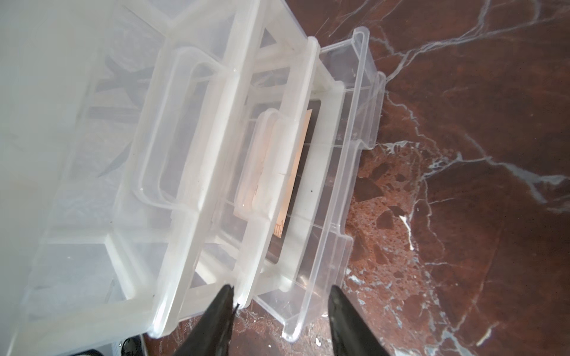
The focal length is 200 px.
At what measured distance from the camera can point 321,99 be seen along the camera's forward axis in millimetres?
250

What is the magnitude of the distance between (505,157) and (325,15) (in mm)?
256

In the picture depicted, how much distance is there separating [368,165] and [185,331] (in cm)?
37.1

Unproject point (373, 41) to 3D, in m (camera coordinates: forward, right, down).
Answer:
(0.223, 0.107, -0.143)

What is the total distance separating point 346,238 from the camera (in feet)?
0.650

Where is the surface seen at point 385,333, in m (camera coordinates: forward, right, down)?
(0.166, 0.090, 0.120)

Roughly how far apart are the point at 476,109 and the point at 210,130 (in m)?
0.202

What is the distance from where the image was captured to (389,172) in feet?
0.617

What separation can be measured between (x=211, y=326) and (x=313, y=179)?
18.0 centimetres

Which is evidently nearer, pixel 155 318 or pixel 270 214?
pixel 155 318

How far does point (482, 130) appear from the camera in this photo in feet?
0.504

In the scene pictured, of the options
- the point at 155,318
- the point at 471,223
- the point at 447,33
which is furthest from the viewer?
the point at 447,33

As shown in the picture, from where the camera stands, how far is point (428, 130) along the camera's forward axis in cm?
17.5

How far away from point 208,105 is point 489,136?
20.2 centimetres

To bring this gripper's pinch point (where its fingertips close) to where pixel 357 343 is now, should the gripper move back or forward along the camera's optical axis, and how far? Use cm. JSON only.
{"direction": "back", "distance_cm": 3.4}

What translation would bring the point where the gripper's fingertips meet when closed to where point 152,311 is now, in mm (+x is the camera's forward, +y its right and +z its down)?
(29, -79, 26)

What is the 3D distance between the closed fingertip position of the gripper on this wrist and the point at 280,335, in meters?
0.172

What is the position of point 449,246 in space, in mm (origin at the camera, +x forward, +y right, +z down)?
(153, 131, 48)

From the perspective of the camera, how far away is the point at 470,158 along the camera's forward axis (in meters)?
0.155

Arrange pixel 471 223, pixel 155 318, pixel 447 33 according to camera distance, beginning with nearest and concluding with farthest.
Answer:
pixel 155 318 < pixel 471 223 < pixel 447 33

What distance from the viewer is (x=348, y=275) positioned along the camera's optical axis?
192 millimetres

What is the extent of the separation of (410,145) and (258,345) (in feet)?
0.869

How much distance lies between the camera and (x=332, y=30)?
0.263 metres

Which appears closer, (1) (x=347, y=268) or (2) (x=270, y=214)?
(2) (x=270, y=214)

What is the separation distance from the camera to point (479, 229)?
0.145 meters

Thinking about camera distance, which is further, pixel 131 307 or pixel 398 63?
pixel 398 63

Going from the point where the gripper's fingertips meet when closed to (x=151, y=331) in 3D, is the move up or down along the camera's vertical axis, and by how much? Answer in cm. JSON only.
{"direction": "down", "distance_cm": 3.6}
